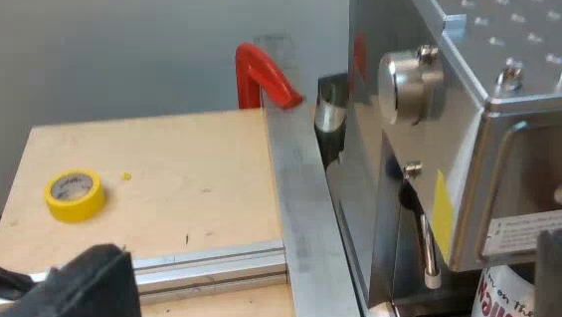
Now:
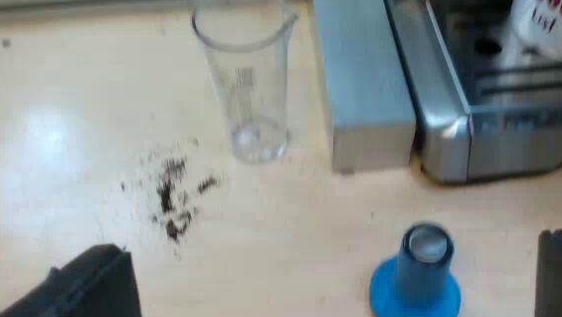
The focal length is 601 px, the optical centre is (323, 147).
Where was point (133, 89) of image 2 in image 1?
out of view
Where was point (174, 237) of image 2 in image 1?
out of view
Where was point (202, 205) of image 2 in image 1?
out of view
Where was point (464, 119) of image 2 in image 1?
out of view
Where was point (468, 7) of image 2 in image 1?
[433, 314]
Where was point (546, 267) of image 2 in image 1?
on the gripper
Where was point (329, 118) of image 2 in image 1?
out of view
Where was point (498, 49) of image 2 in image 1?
out of view
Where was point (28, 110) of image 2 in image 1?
out of view
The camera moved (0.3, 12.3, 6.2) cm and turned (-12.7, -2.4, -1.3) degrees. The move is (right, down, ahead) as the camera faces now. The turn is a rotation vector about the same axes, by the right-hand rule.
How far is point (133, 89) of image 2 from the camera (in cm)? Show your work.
Same point in image 1: out of view, so can't triangulate
Depth by eye ≈ 44.1 cm
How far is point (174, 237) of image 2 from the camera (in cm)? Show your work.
Same point in image 1: out of view, so can't triangulate
Depth by eye ≈ 36.6 cm
